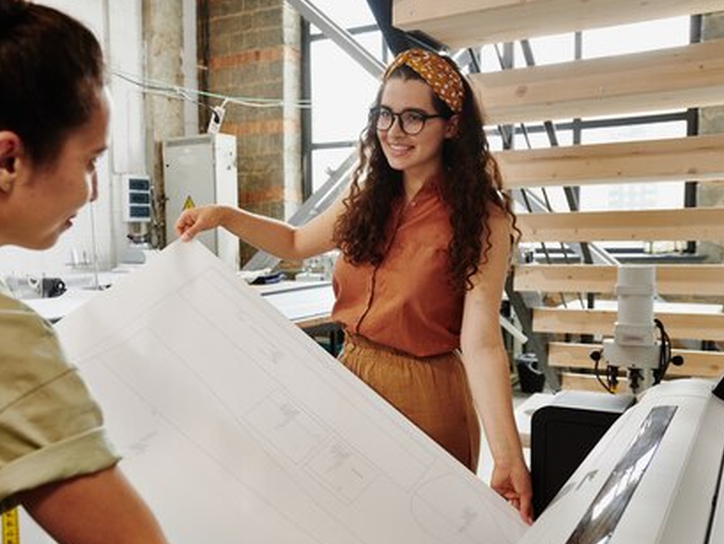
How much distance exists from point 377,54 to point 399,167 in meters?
4.59

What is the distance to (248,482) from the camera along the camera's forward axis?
939 mm

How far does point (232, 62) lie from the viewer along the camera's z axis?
580cm

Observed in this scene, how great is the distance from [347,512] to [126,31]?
197 inches

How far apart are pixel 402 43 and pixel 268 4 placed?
3793 millimetres

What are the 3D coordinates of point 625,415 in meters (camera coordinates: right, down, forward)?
(0.32, 0.18, 0.89)

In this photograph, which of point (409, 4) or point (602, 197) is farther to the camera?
point (602, 197)

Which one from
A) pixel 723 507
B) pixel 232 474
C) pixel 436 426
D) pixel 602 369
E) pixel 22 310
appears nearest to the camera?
pixel 22 310

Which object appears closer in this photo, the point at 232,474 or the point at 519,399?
the point at 232,474

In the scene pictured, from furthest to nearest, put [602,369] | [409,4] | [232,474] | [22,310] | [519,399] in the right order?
1. [519,399]
2. [602,369]
3. [409,4]
4. [232,474]
5. [22,310]

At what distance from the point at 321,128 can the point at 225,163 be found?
1.06m

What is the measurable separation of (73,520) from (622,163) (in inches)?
92.5

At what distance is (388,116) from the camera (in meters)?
1.40

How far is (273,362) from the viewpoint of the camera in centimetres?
106

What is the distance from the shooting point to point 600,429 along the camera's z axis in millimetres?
929

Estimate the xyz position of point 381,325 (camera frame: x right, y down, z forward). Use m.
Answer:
(0.04, 0.10, 1.38)

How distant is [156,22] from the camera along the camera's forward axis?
5.32 metres

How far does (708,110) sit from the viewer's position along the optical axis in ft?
15.8

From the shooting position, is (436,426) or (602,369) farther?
(602,369)

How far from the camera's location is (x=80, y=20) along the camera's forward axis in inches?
22.7

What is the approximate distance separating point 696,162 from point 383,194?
53.9 inches

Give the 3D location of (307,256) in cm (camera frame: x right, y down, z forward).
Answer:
(-13, -4, 161)

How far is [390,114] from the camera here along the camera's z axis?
1398 millimetres
